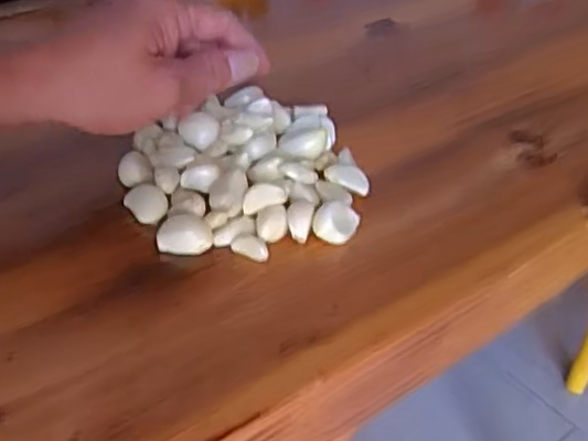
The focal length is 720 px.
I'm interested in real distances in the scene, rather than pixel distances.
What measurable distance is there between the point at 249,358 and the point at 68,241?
0.129 metres

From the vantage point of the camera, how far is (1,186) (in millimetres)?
426

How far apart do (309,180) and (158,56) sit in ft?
0.364

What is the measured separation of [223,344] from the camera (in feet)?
1.096

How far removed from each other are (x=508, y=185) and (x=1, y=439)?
30.4cm

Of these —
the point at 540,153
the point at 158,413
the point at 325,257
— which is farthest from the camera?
the point at 540,153

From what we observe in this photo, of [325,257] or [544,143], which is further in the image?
[544,143]

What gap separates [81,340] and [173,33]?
0.524ft

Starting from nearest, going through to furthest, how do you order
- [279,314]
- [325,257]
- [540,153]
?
[279,314] → [325,257] → [540,153]

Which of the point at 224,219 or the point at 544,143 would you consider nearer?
the point at 224,219

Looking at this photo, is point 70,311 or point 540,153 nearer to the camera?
point 70,311

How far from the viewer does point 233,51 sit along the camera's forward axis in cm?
40.4

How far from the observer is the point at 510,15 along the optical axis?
2.244ft

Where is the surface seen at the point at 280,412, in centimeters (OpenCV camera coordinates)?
(-0.6, 7.9, 30.8)

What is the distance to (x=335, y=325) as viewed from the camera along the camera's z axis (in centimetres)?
34.3

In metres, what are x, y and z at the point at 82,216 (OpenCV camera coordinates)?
(-0.120, -0.002, 0.405)

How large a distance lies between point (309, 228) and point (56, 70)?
15.3 cm

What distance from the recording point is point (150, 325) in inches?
13.45

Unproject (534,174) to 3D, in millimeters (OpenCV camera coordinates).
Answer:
(146, -29, 449)

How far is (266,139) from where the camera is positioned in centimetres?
42.8

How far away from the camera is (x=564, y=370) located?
1.369 m

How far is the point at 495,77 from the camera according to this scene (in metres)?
0.567
